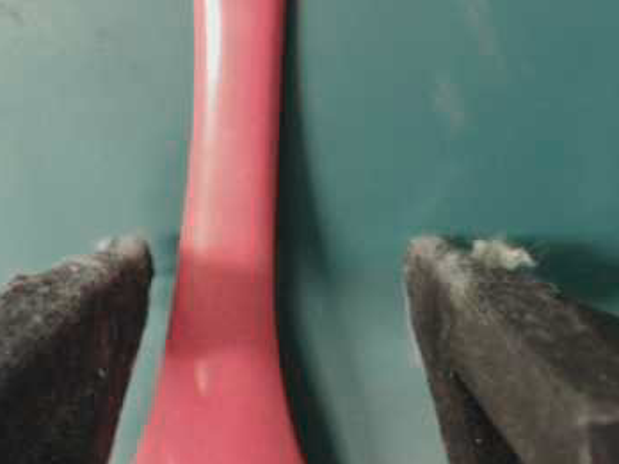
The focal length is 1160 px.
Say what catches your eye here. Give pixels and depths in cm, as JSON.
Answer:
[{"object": "spoon", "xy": [225, 233], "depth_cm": 15.0}]

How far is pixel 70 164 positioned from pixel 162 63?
0.069 ft

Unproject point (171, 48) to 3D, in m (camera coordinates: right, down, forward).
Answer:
(-0.019, -0.026, 0.161)

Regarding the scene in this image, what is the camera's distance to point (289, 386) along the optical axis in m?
0.17

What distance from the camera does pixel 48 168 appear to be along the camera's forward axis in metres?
0.17

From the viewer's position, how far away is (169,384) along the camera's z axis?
15.4 centimetres

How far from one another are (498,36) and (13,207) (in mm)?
75

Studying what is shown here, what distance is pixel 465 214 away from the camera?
159 millimetres

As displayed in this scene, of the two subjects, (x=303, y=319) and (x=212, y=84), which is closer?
(x=212, y=84)

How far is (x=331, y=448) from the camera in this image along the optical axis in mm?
171

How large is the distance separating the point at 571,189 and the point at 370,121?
28 mm

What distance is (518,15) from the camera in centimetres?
15.0

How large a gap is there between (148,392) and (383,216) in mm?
45

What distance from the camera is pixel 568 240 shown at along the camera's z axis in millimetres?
156

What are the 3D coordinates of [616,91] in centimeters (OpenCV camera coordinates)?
(4.0, -1.8, 15.0)

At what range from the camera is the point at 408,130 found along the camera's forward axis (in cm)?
15.7
